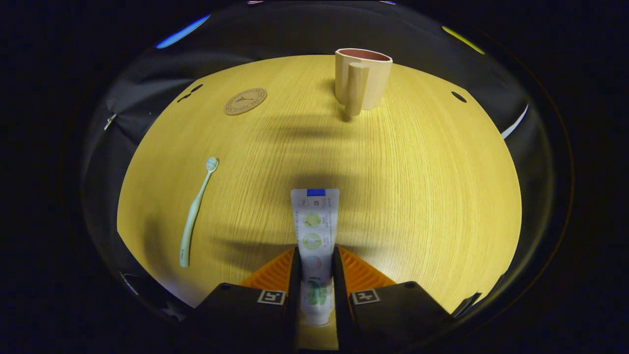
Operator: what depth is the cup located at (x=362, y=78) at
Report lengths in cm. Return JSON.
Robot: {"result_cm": 13.5}
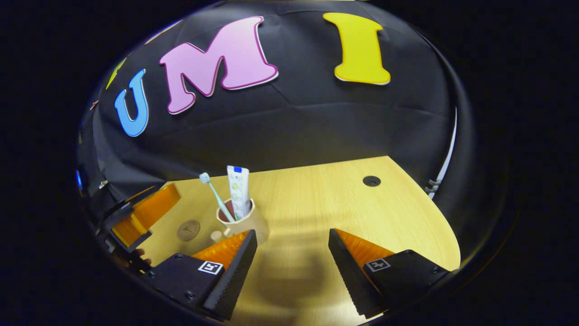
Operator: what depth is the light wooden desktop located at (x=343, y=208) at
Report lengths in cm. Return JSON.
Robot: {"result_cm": 31.8}
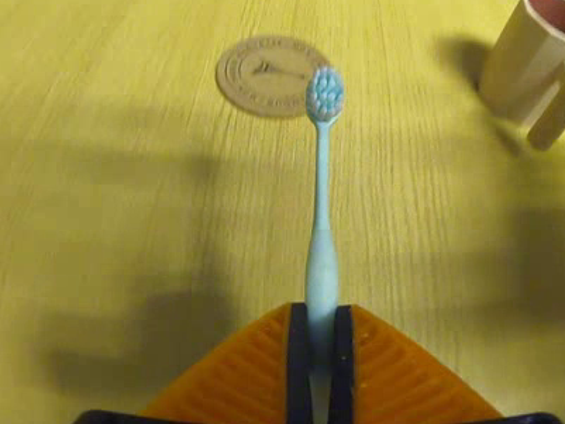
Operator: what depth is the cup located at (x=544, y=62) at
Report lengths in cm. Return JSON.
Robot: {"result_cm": 26.7}
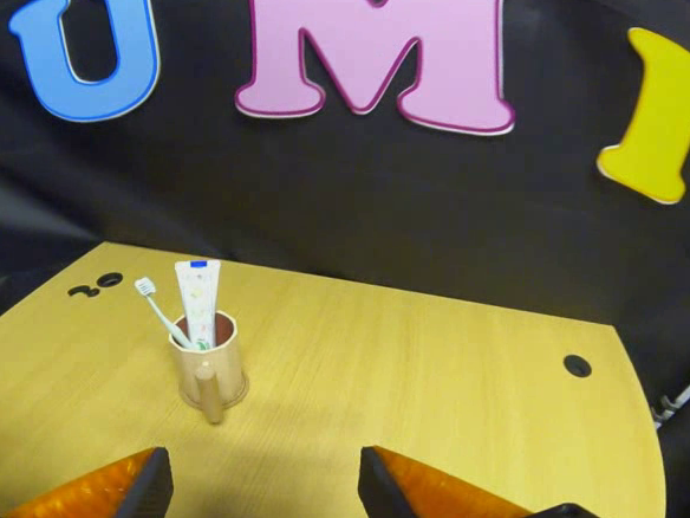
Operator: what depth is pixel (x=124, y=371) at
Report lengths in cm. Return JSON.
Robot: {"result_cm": 43.4}
